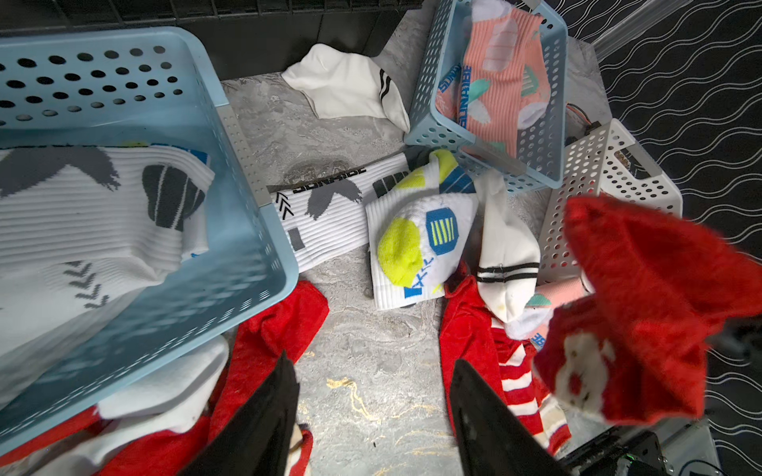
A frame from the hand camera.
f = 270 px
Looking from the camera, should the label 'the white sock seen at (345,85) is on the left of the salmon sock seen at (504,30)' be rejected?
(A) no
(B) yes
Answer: (A) no
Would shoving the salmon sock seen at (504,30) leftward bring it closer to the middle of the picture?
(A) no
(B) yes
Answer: (B) yes
